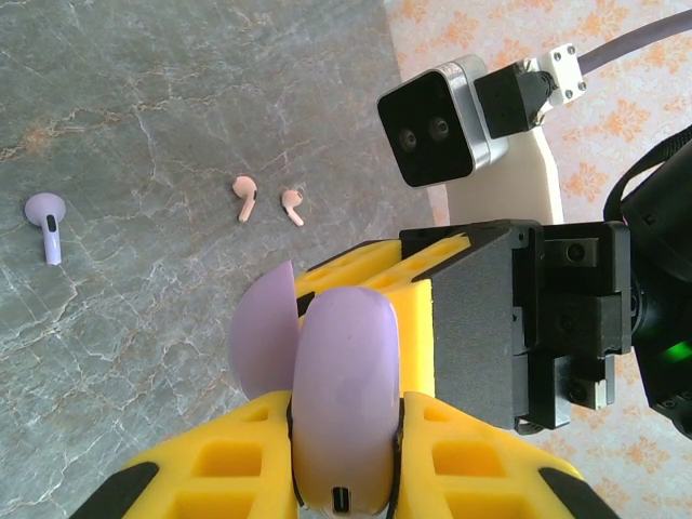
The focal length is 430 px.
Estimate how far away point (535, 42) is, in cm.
62.8
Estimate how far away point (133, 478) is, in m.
0.061
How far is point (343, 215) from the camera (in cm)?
43.7
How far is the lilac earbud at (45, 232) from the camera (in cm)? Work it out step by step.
Physical span ~ 3.1 cm
Edges: (45, 193), (45, 260)
Span in the image = 260 - 193 = 67 px
Depth = focal length * physical span / span in the image = 430 * 3.1 / 67 = 19.9 cm
